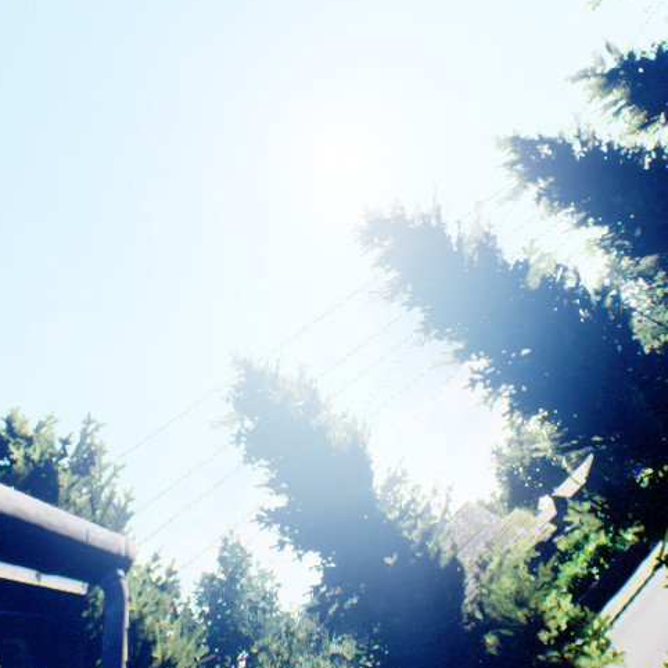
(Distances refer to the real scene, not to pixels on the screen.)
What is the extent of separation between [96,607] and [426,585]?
5426 mm

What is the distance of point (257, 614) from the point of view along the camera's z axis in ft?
265

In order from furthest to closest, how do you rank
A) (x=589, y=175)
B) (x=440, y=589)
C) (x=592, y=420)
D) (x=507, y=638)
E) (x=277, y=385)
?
(x=589, y=175)
(x=277, y=385)
(x=592, y=420)
(x=440, y=589)
(x=507, y=638)

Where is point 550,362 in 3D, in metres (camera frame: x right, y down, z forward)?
(4.40, 0.53, 9.33)

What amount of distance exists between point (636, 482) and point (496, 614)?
388 centimetres

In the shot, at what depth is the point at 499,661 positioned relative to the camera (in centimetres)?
679

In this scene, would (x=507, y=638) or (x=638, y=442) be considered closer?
(x=507, y=638)

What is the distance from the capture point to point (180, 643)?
25.1 ft

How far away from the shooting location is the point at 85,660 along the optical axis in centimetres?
756

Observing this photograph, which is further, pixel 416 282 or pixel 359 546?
pixel 416 282

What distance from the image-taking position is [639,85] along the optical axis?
14.6 meters

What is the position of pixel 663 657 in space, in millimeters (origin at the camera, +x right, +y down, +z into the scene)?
(8261, 8072, 12278)

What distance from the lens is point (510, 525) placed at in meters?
28.2

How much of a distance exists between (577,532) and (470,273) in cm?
4258

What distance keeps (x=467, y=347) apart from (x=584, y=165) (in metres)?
6.34

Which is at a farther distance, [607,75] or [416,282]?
[607,75]

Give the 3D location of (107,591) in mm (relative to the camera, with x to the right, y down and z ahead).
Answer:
(-1183, 1325, 2365)

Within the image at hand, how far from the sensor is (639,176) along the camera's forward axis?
11793 millimetres

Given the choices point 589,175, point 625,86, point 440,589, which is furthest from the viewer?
point 625,86

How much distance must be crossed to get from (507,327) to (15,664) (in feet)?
37.1

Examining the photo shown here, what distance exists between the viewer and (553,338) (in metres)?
9.36

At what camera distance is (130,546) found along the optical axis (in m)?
2.56

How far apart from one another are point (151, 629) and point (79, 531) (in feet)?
24.1
